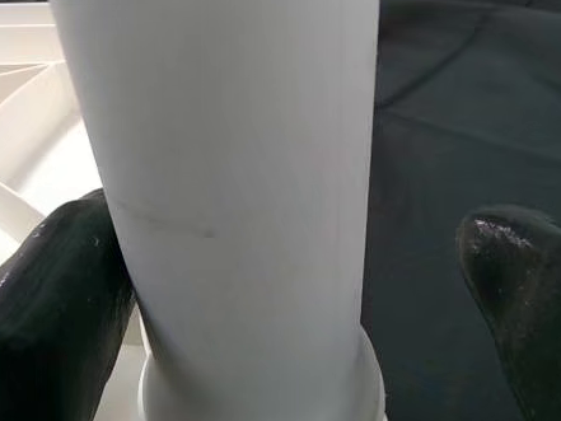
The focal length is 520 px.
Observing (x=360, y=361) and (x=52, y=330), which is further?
(x=360, y=361)

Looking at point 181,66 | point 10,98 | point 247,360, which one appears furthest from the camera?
point 10,98

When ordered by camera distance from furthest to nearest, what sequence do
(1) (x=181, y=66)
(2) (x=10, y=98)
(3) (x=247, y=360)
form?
(2) (x=10, y=98)
(3) (x=247, y=360)
(1) (x=181, y=66)

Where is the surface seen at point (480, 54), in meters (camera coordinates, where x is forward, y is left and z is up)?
(0.374, -0.147, 0.115)

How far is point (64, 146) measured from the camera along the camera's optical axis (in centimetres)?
28.3

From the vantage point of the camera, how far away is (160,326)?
75mm

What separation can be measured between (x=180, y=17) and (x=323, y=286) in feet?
0.12

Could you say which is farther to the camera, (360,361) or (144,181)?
(360,361)

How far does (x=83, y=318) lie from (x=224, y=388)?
0.02 m

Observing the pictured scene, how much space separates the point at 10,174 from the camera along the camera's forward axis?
0.26m

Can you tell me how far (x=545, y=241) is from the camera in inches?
3.08

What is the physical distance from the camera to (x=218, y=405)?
3.07 inches

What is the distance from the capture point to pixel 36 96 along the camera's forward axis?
301 mm

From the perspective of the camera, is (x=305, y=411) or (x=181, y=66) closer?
(x=181, y=66)

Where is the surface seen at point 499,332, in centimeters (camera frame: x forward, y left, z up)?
(8.6, -3.5, -2.0)

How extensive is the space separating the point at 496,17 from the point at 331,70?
45.8 cm

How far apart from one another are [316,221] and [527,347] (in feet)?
0.13

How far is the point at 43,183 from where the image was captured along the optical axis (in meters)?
0.26

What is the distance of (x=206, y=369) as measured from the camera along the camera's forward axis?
7.4 cm

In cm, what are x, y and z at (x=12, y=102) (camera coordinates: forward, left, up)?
(29.1, 15.6, 6.3)

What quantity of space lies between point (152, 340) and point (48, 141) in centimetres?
24.2

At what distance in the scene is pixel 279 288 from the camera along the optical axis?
6.5cm
